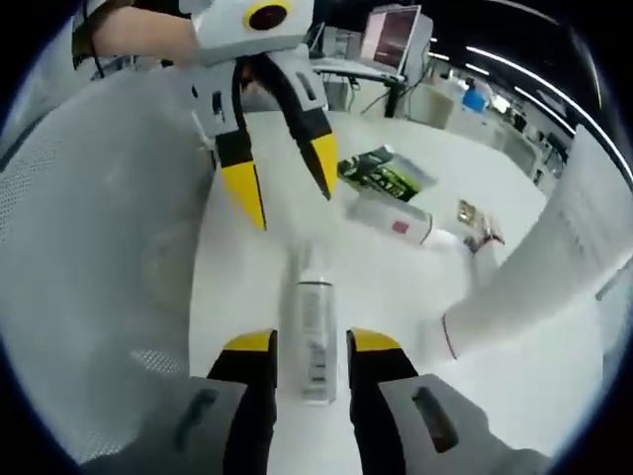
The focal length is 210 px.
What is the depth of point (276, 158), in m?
0.295
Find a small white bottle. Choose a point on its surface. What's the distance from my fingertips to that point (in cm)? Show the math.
Where the fingertips would meet: at (330, 324), depth ≈ 12.8 cm
Small white bottle: at (317, 360), depth ≈ 11.3 cm
Ahead = object depth - fingertip depth = 11.3 - 12.8 = -1.5 cm
Right of the fingertips ≈ -0.8 cm
Down from the fingertips ≈ 1.9 cm
Distance = √(ahead² + right² + down²) = √((-1.5)² + (-0.8)² + 1.9²) = 2.5 cm
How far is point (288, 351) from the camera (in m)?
0.138
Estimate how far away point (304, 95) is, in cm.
12.9
